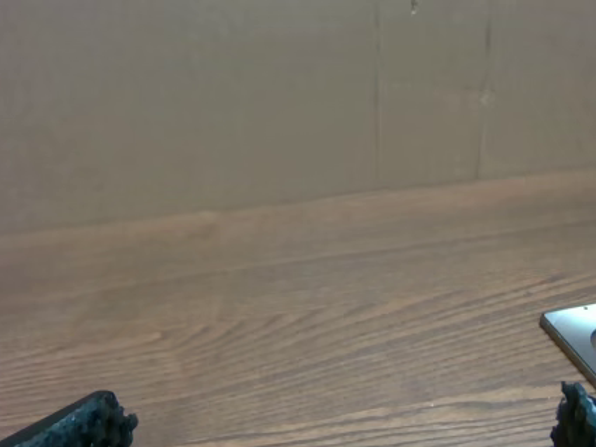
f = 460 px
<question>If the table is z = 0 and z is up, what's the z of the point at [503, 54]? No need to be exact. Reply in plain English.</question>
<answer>The point at [503, 54] is 16 centimeters above the table.</answer>
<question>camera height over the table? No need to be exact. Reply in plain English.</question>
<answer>The camera is 25 centimeters above the table.</answer>
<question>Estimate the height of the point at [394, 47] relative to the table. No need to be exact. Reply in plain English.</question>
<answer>The point at [394, 47] is 18 centimeters above the table.</answer>
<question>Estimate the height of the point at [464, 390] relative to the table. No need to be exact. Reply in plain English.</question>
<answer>Relative to the table, the height of the point at [464, 390] is 0 centimeters.</answer>
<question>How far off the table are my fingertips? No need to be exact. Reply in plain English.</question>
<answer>To bring its tips level with the table, the hand must descend 17 centimeters.</answer>
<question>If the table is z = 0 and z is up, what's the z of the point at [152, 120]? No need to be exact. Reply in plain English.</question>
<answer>Measured up from the table, the point at [152, 120] is at 12 centimeters.</answer>
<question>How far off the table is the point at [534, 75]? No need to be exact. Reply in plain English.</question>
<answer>Relative to the table, the height of the point at [534, 75] is 14 centimeters.</answer>
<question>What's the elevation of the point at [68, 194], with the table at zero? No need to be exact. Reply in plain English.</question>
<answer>Measured up from the table, the point at [68, 194] is at 4 centimeters.</answer>
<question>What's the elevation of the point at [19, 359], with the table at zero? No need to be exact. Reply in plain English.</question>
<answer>Measured up from the table, the point at [19, 359] is at 0 centimeters.</answer>
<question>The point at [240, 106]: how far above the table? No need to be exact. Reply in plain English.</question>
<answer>Measured up from the table, the point at [240, 106] is at 13 centimeters.</answer>
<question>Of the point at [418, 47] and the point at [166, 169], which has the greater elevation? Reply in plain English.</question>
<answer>The one that's higher is the point at [418, 47].</answer>
